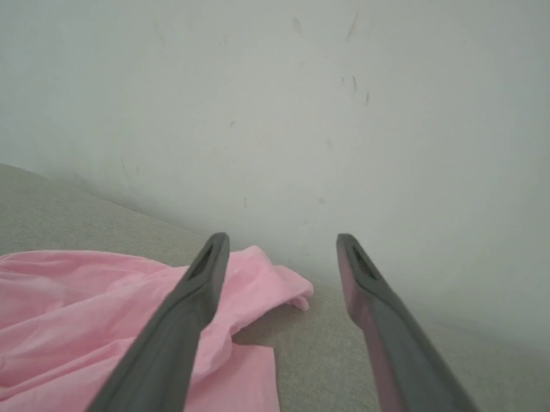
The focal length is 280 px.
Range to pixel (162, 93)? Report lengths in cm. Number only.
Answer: 45.7
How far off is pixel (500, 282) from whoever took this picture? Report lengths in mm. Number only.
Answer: 345
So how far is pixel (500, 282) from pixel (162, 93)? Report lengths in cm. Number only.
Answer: 55.3
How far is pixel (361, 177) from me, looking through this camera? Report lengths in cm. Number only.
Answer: 37.4
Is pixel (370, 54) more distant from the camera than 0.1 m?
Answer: Yes.
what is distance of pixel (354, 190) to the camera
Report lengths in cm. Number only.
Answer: 38.4
